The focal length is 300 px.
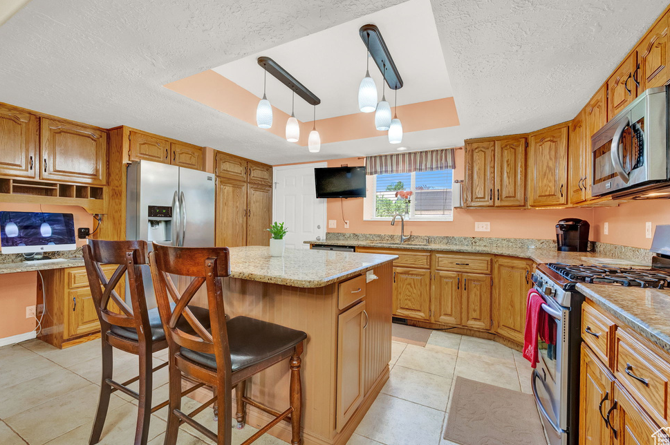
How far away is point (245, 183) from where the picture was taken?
4634 millimetres

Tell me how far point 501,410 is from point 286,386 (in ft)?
4.62

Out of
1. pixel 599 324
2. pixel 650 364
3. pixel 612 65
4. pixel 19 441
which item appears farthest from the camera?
pixel 612 65

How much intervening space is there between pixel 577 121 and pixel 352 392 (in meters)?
2.93

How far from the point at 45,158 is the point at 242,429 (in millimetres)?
3081

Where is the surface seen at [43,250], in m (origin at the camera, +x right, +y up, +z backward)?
(-2.81, -0.27, -2.78)

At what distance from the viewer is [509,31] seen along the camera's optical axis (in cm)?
155

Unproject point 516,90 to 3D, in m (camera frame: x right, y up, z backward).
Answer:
(1.34, 0.97, -2.22)

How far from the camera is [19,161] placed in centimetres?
262

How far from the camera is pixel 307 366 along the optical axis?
5.14ft

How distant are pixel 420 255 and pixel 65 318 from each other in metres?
3.64

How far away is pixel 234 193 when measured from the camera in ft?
14.5

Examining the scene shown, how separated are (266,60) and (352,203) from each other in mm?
2573

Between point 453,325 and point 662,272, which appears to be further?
point 453,325

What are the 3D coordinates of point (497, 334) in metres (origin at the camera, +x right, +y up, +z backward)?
(1.68, -1.16, -3.13)

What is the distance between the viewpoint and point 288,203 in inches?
201

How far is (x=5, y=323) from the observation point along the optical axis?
2.77 metres

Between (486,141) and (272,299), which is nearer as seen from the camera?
(272,299)

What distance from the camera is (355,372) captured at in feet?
5.67

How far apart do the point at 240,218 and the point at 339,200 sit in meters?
1.56

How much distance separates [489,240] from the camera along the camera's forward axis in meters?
3.77

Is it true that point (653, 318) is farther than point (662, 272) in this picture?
No

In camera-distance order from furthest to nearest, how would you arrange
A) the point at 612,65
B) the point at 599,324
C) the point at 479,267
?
the point at 479,267 > the point at 612,65 > the point at 599,324
